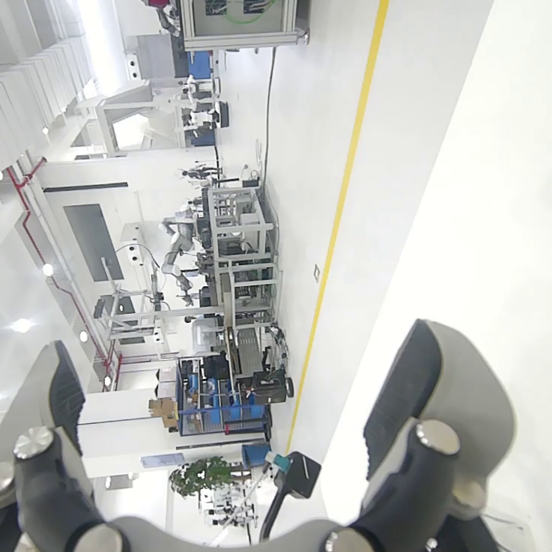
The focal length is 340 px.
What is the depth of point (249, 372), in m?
4.648
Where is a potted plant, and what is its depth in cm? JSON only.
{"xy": [210, 472], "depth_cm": 570.7}
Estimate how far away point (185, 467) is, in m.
5.869
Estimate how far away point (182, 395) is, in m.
5.539
